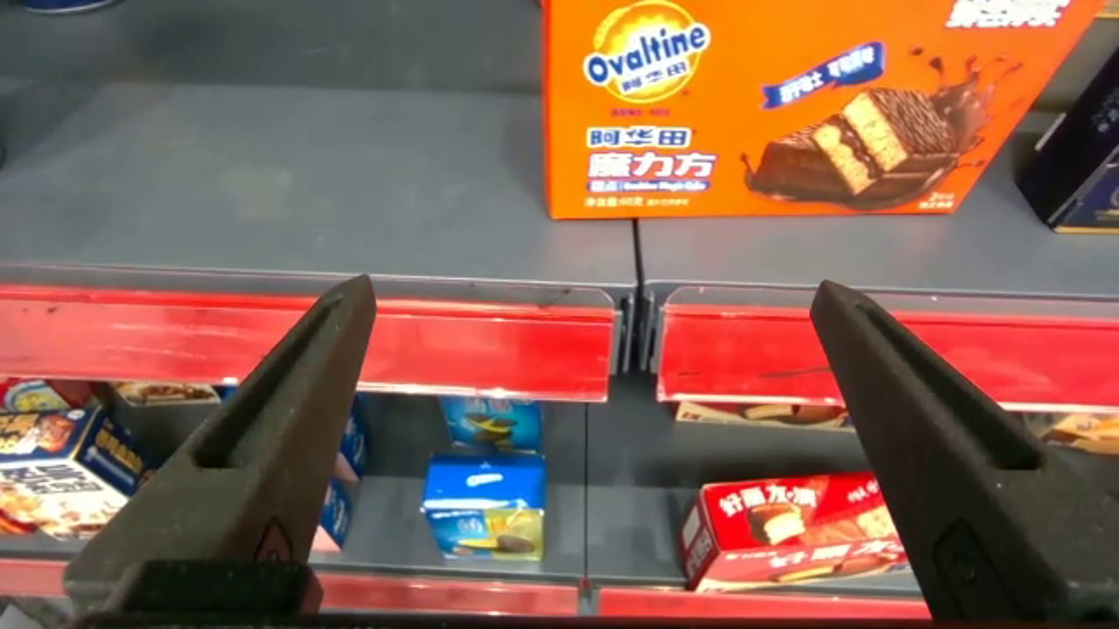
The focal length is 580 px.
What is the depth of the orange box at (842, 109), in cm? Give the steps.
Actual size ≈ 18.9 cm
Opposite edges: (548, 109), (1027, 109)
Apparent size = 1027 - 548 = 479 px
Depth = focal length * actual size / apparent size = 580 * 18.9 / 479 = 22.9 cm
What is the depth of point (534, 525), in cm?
48.4
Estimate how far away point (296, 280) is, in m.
0.233
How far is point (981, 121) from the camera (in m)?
0.230
